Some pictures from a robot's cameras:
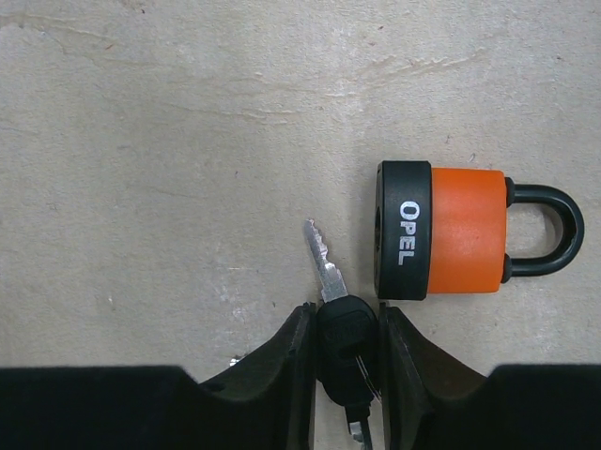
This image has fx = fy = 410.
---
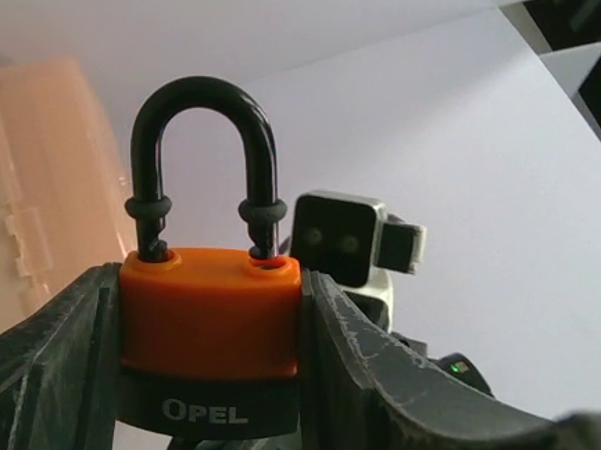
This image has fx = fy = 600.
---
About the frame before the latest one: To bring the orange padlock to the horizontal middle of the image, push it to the left.
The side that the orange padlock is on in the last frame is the left.
